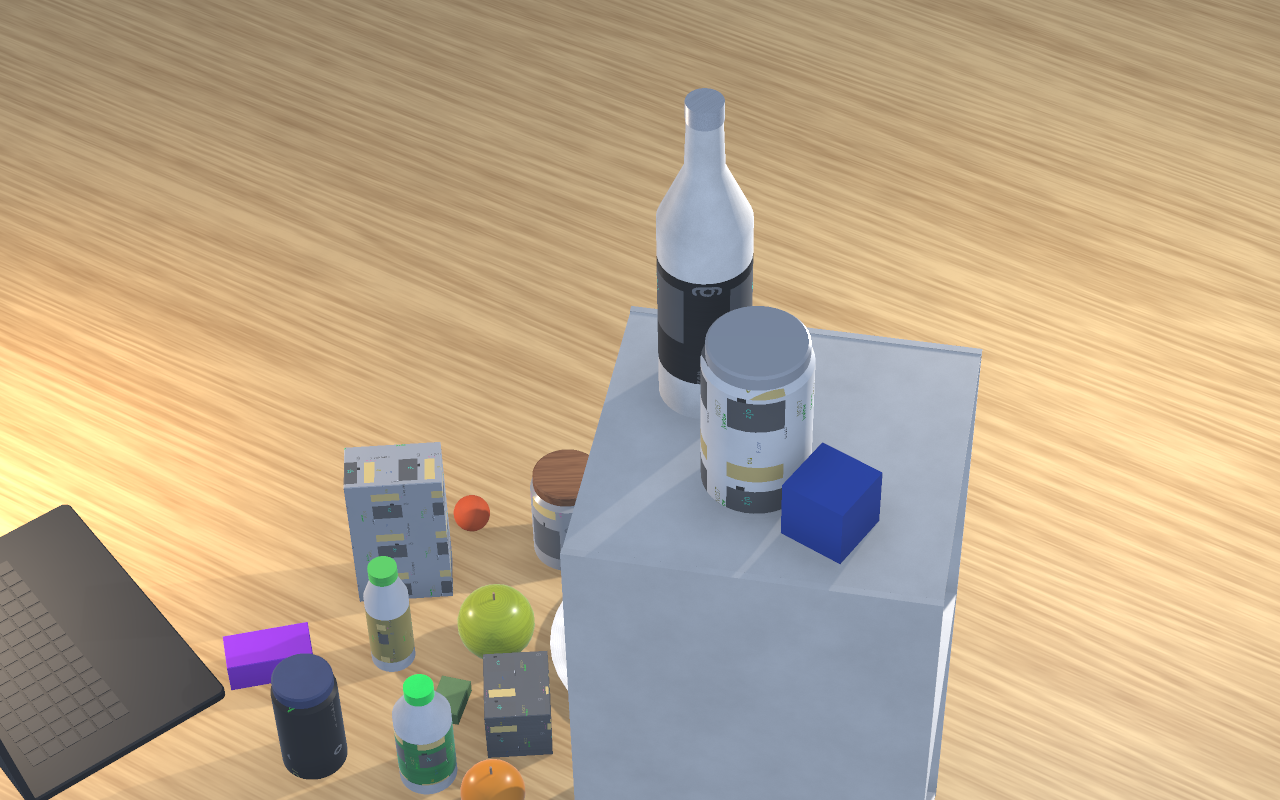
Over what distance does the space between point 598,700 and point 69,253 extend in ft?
4.313

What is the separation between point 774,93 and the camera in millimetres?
3431

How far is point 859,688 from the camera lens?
6.919ft

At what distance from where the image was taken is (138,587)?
2847 millimetres

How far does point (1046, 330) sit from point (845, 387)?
3.222ft

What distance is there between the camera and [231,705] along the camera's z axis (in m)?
2.747

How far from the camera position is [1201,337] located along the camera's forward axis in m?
3.102

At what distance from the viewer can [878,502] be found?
6.768 feet

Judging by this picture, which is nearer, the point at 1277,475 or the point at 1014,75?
the point at 1277,475

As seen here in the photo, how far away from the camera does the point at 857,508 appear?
2.030 metres

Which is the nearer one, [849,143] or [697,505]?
[697,505]

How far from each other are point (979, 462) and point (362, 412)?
0.703m

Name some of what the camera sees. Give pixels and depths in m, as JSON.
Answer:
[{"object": "bottle", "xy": [388, 616], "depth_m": 2.711}]

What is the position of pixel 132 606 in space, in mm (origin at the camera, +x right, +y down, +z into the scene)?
(-540, 220, 2828)

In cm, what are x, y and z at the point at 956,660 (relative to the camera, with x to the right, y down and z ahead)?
(33.0, 27.2, 277.2)

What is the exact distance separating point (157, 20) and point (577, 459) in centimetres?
110.3

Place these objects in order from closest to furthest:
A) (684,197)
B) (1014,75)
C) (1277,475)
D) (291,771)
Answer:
(684,197) → (291,771) → (1277,475) → (1014,75)

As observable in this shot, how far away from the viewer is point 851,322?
10.270 ft
